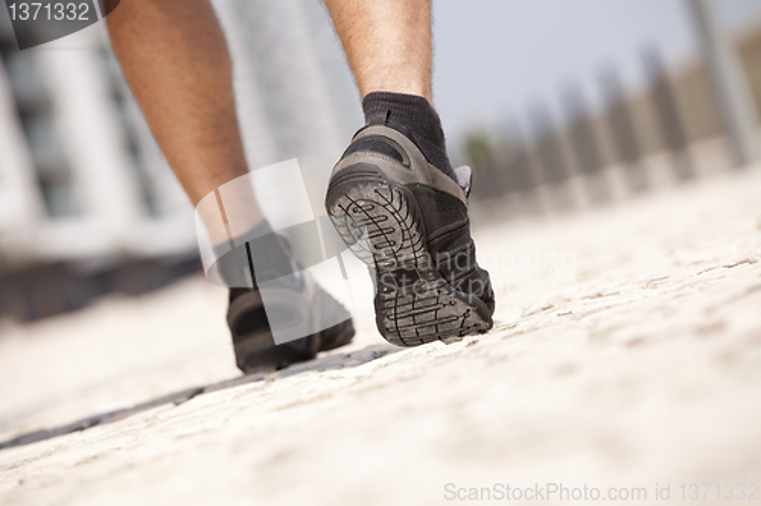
The black running shoe at (x=410, y=239) is how far from the camera in centimeters? Number only. 85.8
Need the closer of point (x=181, y=111) and the black sock at (x=411, y=123) to the camera. black sock at (x=411, y=123)
Which would the camera see as farther away: point (x=353, y=186) or point (x=201, y=195)? point (x=201, y=195)
Depth reading at point (x=187, y=137) in centimeters? Number only. 112.1
